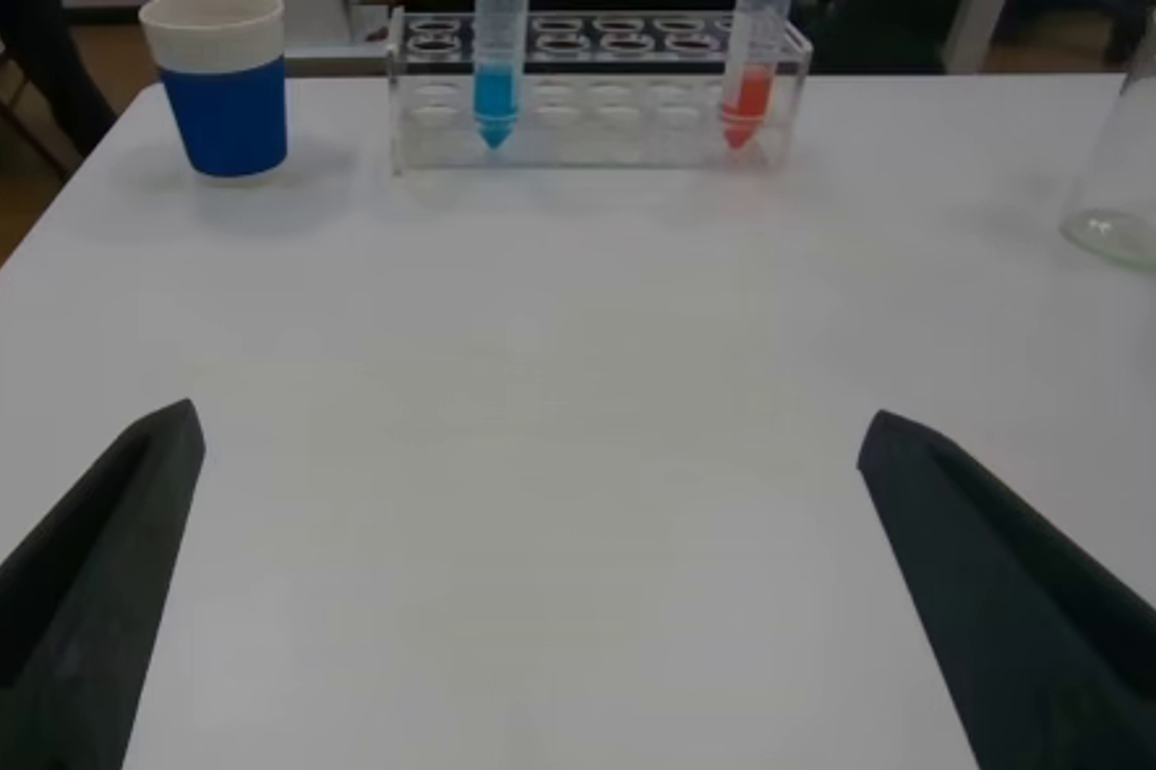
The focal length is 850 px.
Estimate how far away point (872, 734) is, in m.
0.248
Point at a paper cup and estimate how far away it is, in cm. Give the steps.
Location: (215, 37)
Opposite edges: (167, 89), (282, 86)
Size in pixels = √((282 − 167)² + (89 − 86)²) = 115 px
Actual size ≈ 6.2 cm
Depth = focal length × actual size ÷ size in pixels = 850 × 6.2 ÷ 115 = 45.8 cm
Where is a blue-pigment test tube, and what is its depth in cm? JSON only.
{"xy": [491, 92], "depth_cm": 48.0}
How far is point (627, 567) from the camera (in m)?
0.293
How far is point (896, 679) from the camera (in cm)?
26.1
